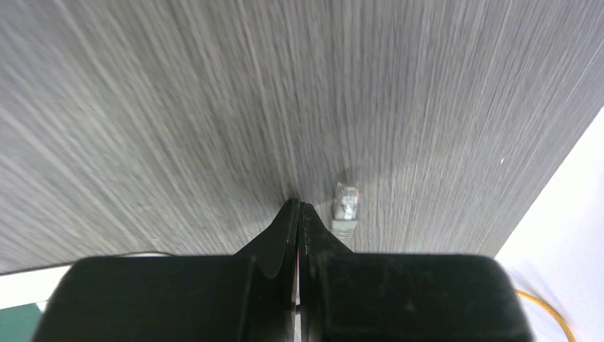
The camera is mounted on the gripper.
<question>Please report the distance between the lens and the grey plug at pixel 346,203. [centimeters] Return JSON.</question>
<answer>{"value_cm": 15.7}</answer>
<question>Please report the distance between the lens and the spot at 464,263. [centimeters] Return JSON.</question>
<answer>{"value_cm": 3.4}</answer>
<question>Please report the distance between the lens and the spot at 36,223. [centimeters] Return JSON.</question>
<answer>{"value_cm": 10.6}</answer>
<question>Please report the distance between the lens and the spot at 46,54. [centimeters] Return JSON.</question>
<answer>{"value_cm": 7.6}</answer>
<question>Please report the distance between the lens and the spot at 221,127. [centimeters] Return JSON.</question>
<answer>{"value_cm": 10.7}</answer>
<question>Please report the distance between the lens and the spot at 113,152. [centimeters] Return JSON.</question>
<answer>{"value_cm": 9.9}</answer>
